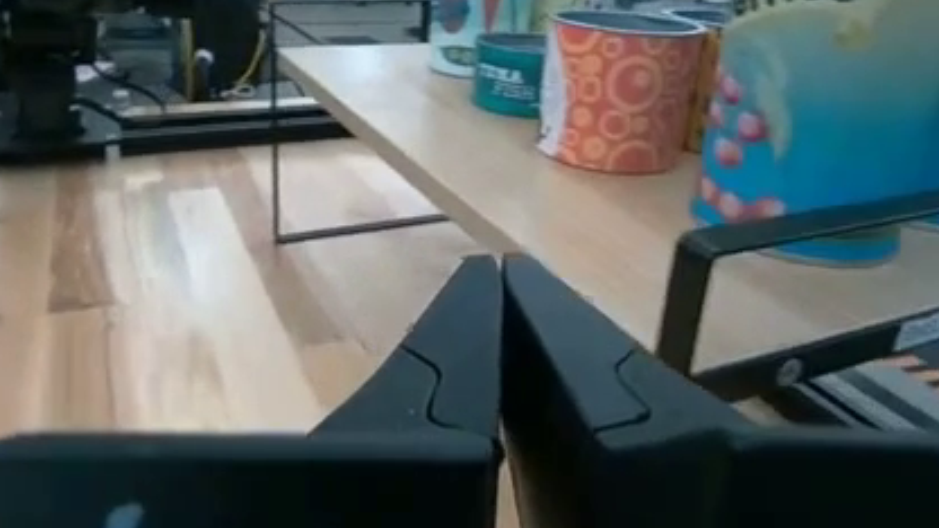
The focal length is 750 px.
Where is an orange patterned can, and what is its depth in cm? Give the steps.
Pixel: (621, 91)
Opposite edges: (542, 77), (694, 96)
Apparent span = sqrt((694 - 542)^2 + (96 - 77)^2) = 153 px
Physical span ≈ 6.2 cm
Depth = focal length * physical span / apparent span = 750 * 6.2 / 153 = 30.4 cm
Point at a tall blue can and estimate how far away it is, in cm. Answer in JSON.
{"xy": [888, 93], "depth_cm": 21.8}
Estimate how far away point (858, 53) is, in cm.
21.6
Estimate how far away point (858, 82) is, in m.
0.22
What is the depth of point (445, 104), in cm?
38.4
